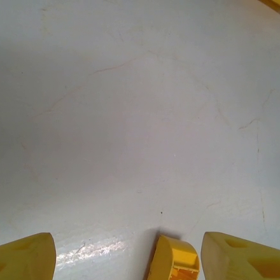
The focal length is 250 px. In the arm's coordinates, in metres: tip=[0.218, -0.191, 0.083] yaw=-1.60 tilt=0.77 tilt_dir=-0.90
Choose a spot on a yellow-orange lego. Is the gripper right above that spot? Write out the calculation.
Yellow-orange lego: pixel (174, 274)
Going straight down, the gripper lands at: (59, 213)
Gap right in the image ≈ 0.076 m
Gap up in the image ≈ -0.050 m
Image right, in the arm's axes = (cos(yaw), sin(yaw)) = (cos(-1.60), sin(-1.60)) = (-0.029, -1.000)
Image up, in the arm's axes = (-sin(yaw), cos(yaw)) = (1.000, -0.029)
Move = gap right × image right + gap up × image up = 0.076 × (-0.029, -1.000) + (-0.050) × (1.000, -0.029) = (-0.052, -0.075) m
Target = tip + move = (0.218, -0.191) + (-0.052, -0.075) = (0.166, -0.266) m
Length of the move = √((-0.052)² + (-0.075)²) = 0.091 m
Lined up (within 0.02 m)? 0.091 ≥ 0.02, so no
